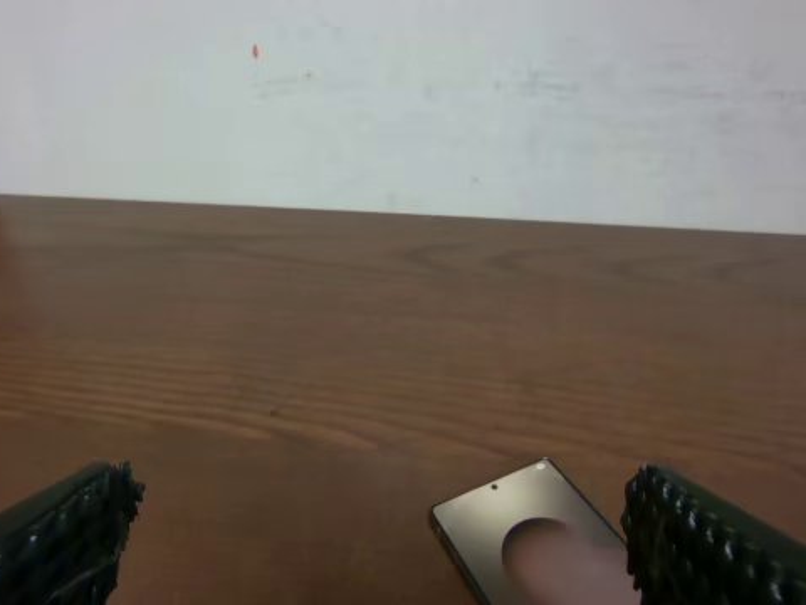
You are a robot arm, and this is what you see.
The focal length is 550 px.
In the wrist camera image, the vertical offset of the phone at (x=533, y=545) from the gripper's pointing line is one hundred forty-three millimetres down.
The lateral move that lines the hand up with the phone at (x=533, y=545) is seventy-two millimetres to the right.
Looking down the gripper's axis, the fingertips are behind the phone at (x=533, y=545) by one hundred nine millimetres.
